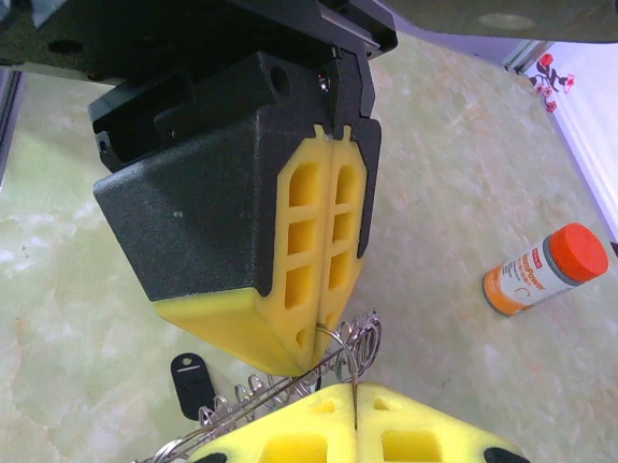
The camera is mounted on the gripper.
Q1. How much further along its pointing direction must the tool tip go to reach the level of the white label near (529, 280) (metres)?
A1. Looks like 0.268 m.

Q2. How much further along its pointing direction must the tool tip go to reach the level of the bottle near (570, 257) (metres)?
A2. Looks like 0.248 m.

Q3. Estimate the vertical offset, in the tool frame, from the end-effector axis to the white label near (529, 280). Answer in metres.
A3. You'd move 0.124 m down.

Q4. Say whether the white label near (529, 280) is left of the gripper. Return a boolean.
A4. false

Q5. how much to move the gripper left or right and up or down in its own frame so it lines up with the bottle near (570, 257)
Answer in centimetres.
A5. Go 18.8 cm right and 8.9 cm down.

